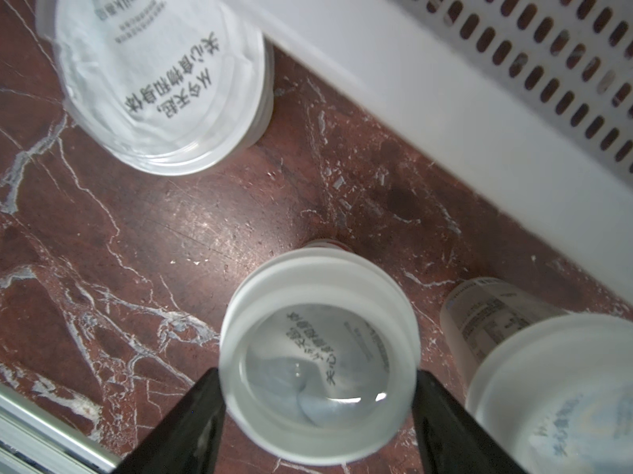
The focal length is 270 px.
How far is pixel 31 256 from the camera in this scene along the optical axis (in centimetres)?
17.4

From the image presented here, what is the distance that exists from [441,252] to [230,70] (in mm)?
135

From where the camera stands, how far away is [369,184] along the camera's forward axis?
148 mm

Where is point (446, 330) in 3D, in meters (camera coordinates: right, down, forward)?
(0.074, 0.050, 0.153)

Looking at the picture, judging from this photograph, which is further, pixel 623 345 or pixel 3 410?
pixel 3 410

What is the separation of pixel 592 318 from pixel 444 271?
70 mm

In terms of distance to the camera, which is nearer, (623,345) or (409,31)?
(409,31)

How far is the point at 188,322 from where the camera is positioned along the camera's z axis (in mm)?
177

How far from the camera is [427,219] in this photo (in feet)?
0.493

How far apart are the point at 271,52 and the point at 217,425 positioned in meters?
0.115

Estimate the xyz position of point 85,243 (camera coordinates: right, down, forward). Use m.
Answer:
(-0.146, 0.004, 0.169)

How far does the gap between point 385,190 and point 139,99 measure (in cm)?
11.6

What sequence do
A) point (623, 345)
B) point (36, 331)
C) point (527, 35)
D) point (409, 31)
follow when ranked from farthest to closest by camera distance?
point (36, 331) → point (527, 35) → point (623, 345) → point (409, 31)

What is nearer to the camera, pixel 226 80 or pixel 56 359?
pixel 226 80

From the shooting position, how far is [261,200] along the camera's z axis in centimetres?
15.5

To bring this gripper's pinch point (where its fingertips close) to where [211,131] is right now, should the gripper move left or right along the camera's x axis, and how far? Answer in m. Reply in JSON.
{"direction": "left", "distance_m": 0.038}

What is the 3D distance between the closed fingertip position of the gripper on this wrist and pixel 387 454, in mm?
143

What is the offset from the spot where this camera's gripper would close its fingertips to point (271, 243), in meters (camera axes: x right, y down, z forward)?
(-0.028, -0.045, 0.064)

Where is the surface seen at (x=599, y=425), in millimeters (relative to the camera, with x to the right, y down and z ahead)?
(103, 64, 97)

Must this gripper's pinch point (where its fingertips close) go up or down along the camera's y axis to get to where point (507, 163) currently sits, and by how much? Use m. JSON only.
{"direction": "up", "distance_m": 0.060}

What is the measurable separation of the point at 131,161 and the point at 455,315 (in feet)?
0.534

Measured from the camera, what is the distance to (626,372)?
78mm

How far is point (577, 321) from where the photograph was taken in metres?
0.089

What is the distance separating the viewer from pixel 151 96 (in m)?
0.093

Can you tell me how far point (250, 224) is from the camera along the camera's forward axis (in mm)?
159

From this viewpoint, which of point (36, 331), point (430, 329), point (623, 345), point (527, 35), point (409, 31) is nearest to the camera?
point (409, 31)

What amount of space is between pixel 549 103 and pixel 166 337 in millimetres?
253
